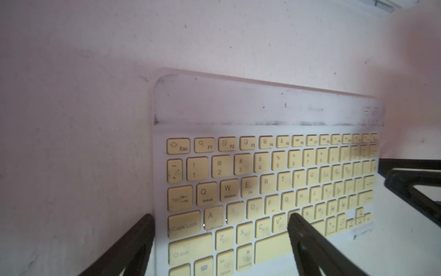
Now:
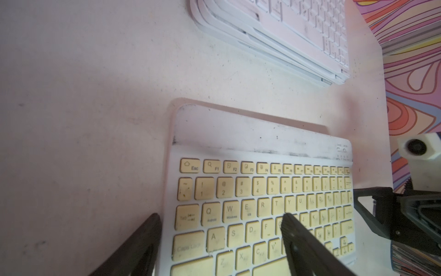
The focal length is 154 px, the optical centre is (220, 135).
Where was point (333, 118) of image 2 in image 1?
[389, 64]
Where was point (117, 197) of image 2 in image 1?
[71, 138]
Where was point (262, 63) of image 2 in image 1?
out of view
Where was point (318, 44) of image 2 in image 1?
out of view
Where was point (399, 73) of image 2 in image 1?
out of view
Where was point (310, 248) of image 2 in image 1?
on the gripper
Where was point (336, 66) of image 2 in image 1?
out of view
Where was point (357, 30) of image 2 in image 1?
out of view
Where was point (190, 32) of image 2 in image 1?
out of view
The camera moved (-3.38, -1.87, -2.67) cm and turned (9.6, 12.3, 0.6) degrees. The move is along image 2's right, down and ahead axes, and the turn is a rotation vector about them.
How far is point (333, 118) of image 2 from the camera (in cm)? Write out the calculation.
Same point in image 1: (389, 64)
Lens distortion: small, but non-square pixels can throw off triangulation
Depth: about 25.3 cm
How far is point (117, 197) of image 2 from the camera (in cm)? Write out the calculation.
Same point in image 1: (71, 138)
Lens distortion: small
With the camera's turn undone = (71, 138) rotated by (-9.6, -12.3, -0.6) degrees = (-16, 171)
Disparity in x = -16 - 117 = -133 px
Pixels from centre = -16 - 220 = -236 px
Depth = (focal length * move right - pixels from centre * move ahead) / disparity = (154 * (-3.38) - (-236) * (-2.67)) / (-133) = (-520.52 - 630.12) / (-133) = -1150.64 / (-133) = 8.7 cm
